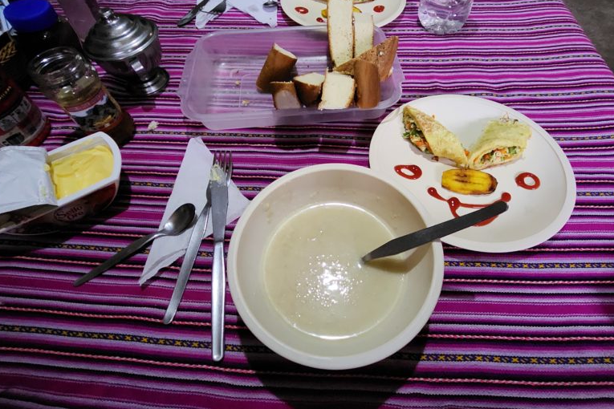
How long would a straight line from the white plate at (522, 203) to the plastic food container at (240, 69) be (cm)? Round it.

39 cm.

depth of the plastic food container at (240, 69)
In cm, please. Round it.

57 cm.

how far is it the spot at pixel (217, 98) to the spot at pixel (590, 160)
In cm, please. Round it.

45 cm.

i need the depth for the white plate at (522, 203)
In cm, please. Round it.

43 cm.

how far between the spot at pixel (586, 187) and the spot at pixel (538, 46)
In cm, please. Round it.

25 cm.

